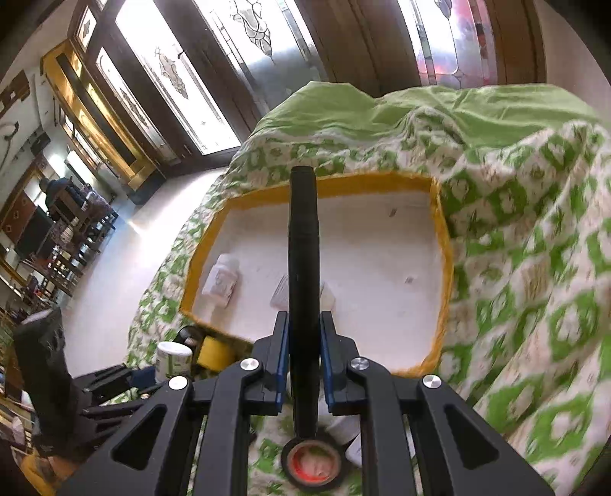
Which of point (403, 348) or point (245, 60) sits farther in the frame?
point (245, 60)

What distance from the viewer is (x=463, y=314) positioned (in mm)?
168

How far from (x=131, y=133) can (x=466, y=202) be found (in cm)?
299.0

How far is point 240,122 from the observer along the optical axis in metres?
1.309

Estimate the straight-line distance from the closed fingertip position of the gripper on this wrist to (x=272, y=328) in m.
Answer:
0.122

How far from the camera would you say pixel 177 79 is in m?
1.107

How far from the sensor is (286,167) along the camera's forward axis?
0.353 meters

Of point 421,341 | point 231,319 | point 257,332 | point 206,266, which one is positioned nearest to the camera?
point 421,341

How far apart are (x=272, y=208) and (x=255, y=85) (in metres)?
1.159

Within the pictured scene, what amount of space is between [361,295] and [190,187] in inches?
80.19

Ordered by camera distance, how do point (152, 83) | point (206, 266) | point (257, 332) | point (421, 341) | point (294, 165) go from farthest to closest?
point (152, 83)
point (294, 165)
point (206, 266)
point (257, 332)
point (421, 341)

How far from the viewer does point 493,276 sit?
16.2 centimetres

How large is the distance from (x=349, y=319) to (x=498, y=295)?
5.56 inches

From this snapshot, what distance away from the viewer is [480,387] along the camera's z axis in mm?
115

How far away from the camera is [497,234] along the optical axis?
168 mm

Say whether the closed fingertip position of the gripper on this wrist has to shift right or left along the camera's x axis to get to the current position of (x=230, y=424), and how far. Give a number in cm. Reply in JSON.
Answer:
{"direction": "left", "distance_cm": 2.1}

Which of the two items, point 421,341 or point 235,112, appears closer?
point 421,341

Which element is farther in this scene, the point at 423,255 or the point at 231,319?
the point at 231,319

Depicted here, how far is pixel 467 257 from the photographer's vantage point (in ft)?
0.592

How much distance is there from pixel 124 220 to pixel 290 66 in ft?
8.898

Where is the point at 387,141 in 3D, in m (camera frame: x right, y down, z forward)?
(0.128, -0.177, 0.314)

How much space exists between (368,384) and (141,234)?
231.9cm

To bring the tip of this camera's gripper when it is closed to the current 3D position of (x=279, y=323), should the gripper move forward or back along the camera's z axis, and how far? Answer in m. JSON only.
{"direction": "back", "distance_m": 0.023}

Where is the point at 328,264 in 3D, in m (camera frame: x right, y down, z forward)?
(0.026, 0.008, 0.257)

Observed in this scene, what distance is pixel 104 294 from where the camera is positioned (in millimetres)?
1539

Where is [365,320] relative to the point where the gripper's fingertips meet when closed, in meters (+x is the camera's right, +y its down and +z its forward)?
(0.055, 0.022, 0.078)

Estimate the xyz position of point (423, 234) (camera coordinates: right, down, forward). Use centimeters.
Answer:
(12.3, -2.3, 22.1)
